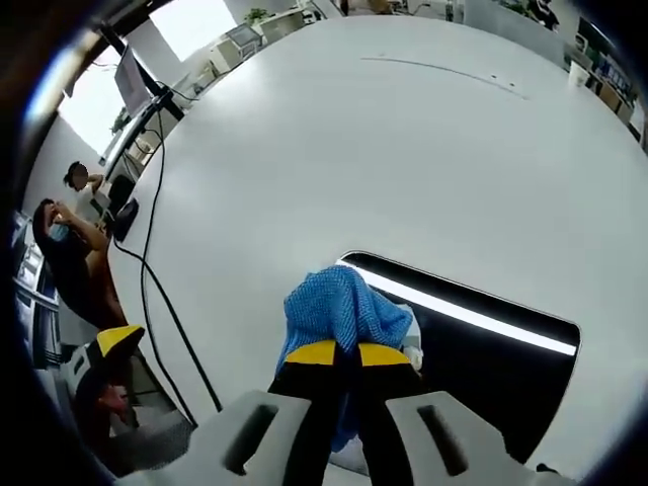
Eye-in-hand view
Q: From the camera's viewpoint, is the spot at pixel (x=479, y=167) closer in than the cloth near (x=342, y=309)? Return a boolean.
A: false
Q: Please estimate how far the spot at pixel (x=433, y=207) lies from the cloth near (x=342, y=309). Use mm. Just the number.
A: 105
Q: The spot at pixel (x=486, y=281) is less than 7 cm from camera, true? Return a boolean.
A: false
